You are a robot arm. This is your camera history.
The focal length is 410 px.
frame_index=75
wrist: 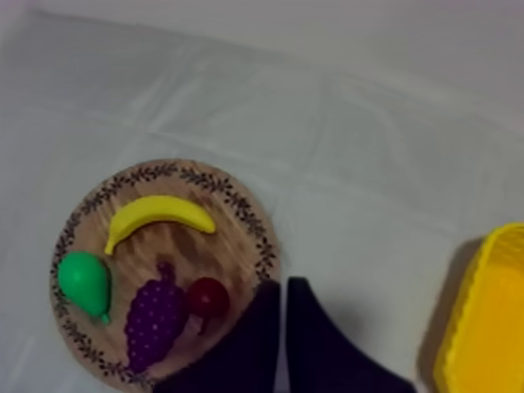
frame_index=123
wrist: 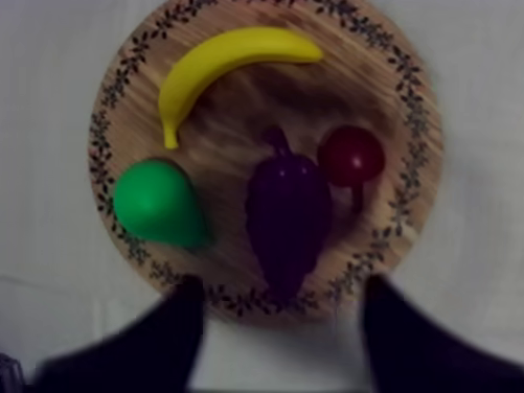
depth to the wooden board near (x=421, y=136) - 0.30 m
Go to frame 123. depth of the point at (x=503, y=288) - 0.31 m
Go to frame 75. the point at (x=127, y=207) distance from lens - 0.49 m
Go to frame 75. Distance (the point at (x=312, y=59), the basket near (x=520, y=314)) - 0.47 m
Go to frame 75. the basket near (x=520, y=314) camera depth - 0.41 m
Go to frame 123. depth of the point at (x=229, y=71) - 0.31 m
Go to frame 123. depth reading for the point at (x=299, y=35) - 0.29 m
